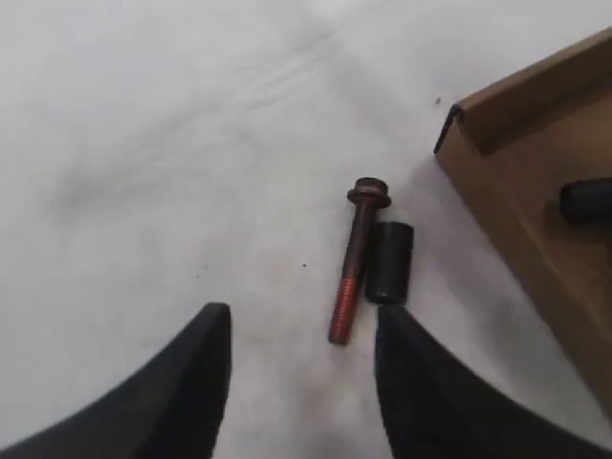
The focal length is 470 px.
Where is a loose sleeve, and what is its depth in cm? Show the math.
Pixel: (391, 260)
Edge pixels: (368, 261), (410, 265)
Apparent size = sqrt((410 - 368)^2 + (265 - 261)^2) = 42 px
Real size: about 1.8 cm
Depth = focal length * real size / apparent size = 470 * 1.8 / 42 = 20.1 cm
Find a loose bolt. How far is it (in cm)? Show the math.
Pixel: (359, 258)
Edge pixels: (328, 335), (374, 179)
Apparent size = sqrt((374 - 328)^2 + (335 - 179)^2) = 163 px
Real size: about 7.2 cm
Depth = focal length * real size / apparent size = 470 * 7.2 / 163 = 20.8 cm
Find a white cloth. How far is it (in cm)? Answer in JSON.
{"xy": [143, 143], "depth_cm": 24.7}
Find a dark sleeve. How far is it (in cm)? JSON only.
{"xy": [584, 202], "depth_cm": 20.4}
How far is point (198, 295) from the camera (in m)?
0.214
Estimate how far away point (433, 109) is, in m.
0.243
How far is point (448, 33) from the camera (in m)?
0.261
